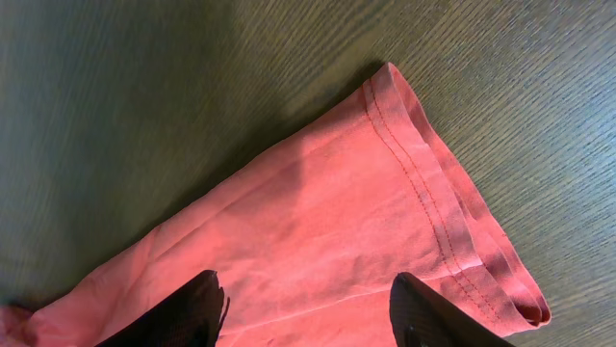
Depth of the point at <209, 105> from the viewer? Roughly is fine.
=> Around 23 centimeters
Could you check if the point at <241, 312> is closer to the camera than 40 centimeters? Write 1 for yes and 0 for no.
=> 1
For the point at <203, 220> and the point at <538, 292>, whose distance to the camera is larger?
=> The point at <203, 220>
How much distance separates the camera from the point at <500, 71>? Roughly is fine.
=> Around 16 centimeters
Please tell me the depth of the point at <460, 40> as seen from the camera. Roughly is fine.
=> Around 16 centimeters
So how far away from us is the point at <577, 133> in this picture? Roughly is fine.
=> Around 16 centimeters
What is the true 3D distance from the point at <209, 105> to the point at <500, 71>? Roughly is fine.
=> Around 19 centimeters
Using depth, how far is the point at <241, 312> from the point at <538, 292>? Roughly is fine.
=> Around 22 centimeters
